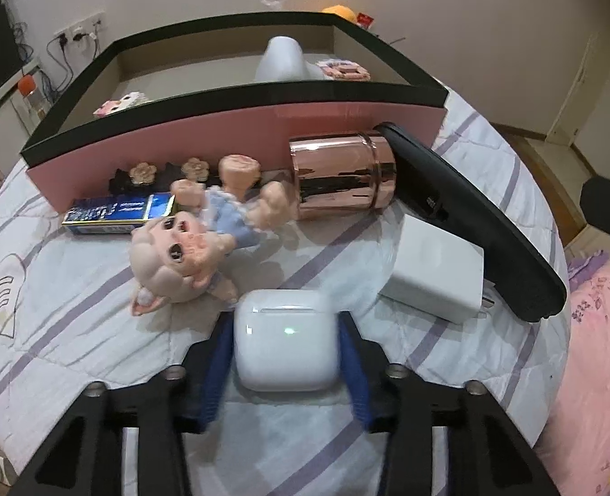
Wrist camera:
In this picture, how far from the camera is the spot at pixel (434, 35)? (in mm) Roughly is fine.
=> 990 mm
How much distance separates the camera from the spot at pixel (105, 142)? (in mm) Roughly is fine.
=> 113 mm
Estimate, in the real 3D scene, the distance from the spot at pixel (294, 354) to the spot at pixel (375, 312). (in mm) Roughly is fine.
=> 46 mm
distance from camera to the spot at pixel (286, 228)? (in mm) Roughly is fine.
=> 143 mm
